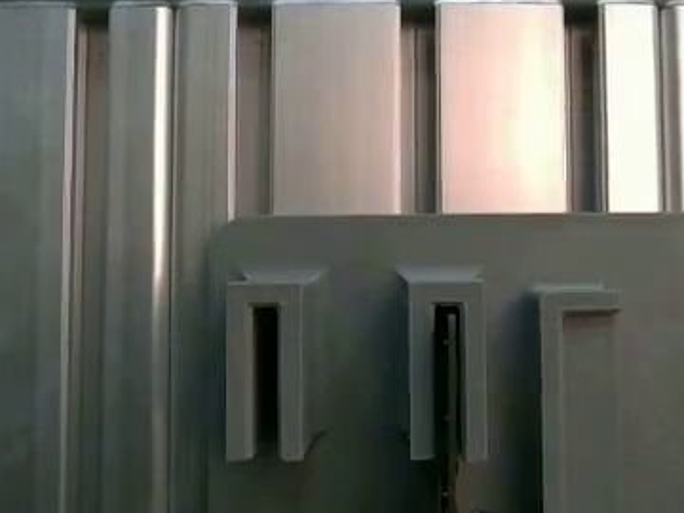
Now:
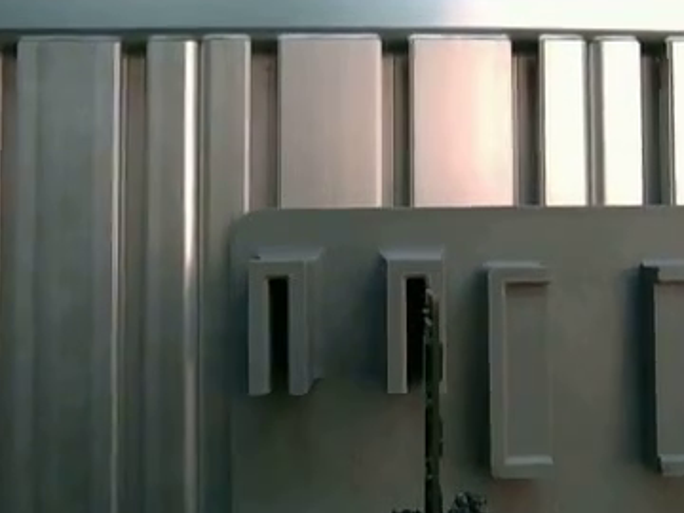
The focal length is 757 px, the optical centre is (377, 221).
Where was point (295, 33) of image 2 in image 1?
out of view
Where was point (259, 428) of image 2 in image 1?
[244, 496]
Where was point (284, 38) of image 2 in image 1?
[279, 4]
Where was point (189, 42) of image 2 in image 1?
[161, 9]
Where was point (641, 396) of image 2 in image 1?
out of view
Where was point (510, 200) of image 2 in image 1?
[563, 206]
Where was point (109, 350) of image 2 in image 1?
[57, 394]
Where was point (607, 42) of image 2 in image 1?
[683, 8]
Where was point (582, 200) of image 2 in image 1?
[654, 206]
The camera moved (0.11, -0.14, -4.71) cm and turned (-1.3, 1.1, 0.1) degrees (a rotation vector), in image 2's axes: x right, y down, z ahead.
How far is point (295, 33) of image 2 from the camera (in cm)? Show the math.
Same point in image 1: out of view, so can't triangulate
Depth ≈ 22.6 cm
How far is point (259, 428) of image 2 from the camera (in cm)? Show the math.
Same point in image 1: (244, 496)
Lens distortion: small
With the camera's turn undone = (244, 496) rotated by (1.3, -1.1, -0.1) degrees = (231, 478)
Disparity in y = 478 - 428 = 50 px
Pixels from centre = 478 - 221 = 257 px
Depth = (focal length · move down - pixels from centre · move ahead) / disparity = (757 · (-0.14) - 257 · (-4.71)) / 50 = (-105.98 - (-1210.47)) / 50 = 1104.49 / 50 = 22.1 cm
